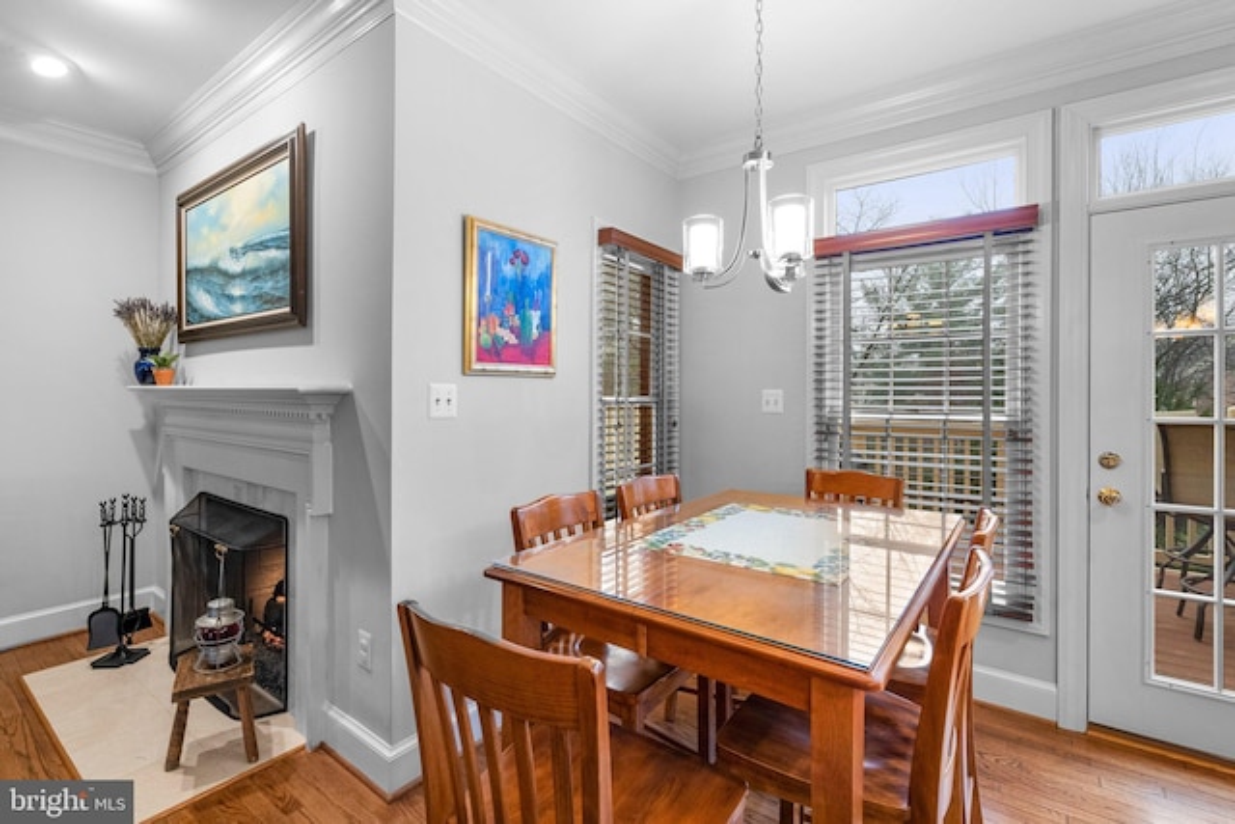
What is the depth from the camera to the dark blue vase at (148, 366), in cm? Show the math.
Edge pixels: (148, 347), (142, 385)
Physical span across the view ≈ 19.3 cm
Span in the image = √((148 - 142)² + (385 - 347)²) = 38 px
Focal length ≈ 570 px
Distance = focal length · physical span / span in the image = 570 · 19.3 / 38 = 289.5 cm
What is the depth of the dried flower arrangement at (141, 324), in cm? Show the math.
Edge pixels: (113, 313), (176, 313)
Physical span across the view ≈ 32.6 cm
Span in the image = 176 - 113 = 63 px
Distance = focal length · physical span / span in the image = 570 · 32.6 / 63 = 295.0 cm
